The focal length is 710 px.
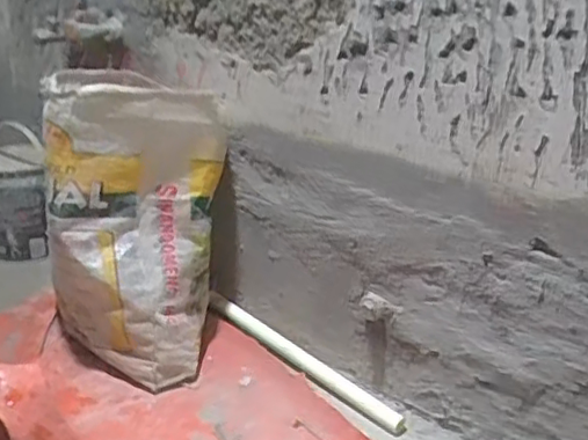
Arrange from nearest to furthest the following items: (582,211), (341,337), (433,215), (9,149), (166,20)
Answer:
(582,211)
(433,215)
(341,337)
(166,20)
(9,149)

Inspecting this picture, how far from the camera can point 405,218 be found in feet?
3.154

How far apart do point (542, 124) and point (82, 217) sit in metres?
0.628

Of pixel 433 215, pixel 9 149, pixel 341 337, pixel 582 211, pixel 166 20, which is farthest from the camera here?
pixel 9 149

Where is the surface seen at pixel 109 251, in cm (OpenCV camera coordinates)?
(-26.8, 4.6, 104.0)

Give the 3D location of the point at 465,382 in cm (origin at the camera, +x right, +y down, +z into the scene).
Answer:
(23.2, 22.1, 95.4)

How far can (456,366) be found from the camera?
0.957 metres

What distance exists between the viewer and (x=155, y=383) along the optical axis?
3.479ft

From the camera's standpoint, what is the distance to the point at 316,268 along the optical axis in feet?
3.599

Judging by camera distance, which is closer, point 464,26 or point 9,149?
point 464,26

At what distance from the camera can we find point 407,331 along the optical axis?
0.999 meters

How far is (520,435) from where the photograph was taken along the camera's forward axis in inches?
35.93

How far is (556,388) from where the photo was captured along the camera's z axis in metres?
0.858

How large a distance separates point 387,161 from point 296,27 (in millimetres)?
234

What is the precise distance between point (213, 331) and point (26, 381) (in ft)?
1.136

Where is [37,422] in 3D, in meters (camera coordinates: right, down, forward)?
(-0.318, 0.251, 0.891)

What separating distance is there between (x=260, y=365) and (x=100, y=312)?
0.257m

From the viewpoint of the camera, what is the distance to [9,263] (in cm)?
144.5

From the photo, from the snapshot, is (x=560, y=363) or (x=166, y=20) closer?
(x=560, y=363)

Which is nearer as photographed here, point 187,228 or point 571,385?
point 571,385

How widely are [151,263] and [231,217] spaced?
0.597 ft

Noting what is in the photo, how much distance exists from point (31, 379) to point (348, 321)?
0.448 metres

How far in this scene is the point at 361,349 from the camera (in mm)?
1065
